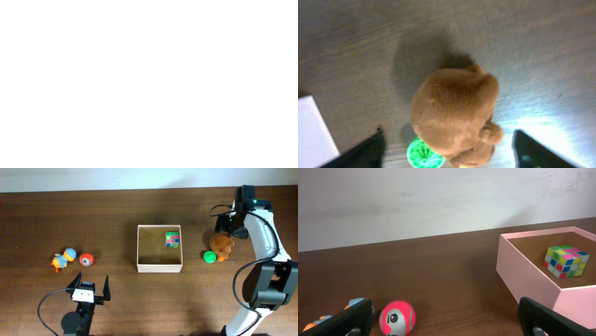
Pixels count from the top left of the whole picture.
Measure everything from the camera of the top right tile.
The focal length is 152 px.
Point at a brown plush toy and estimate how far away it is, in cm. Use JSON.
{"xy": [454, 118], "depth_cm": 12.7}
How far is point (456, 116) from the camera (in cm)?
12.6
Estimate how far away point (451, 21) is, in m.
0.19
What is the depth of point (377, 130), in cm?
22.1
